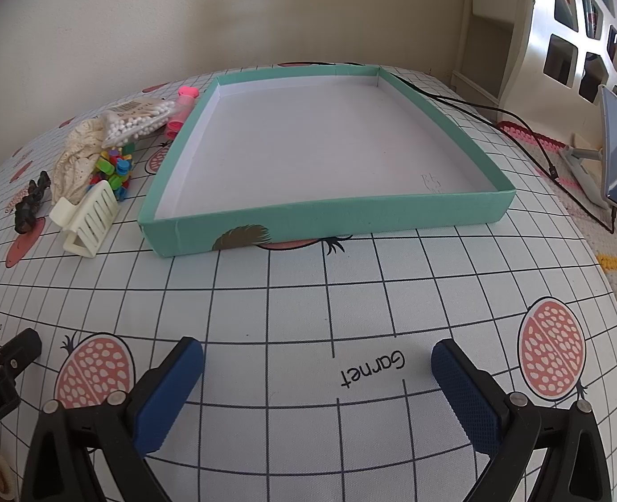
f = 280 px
From where the camera stands, is the point at (439, 108) or the point at (306, 376) closer? Answer: The point at (306, 376)
Is the point at (252, 165) farther from the camera than the point at (380, 206), or is it the other way around? Answer: The point at (252, 165)
Given the point at (292, 72) and the point at (411, 196), return the one farther from the camera. Answer: The point at (292, 72)
Judging from the image, how far is the point at (380, 206) from the point at (439, 108)? Answer: 26.5cm
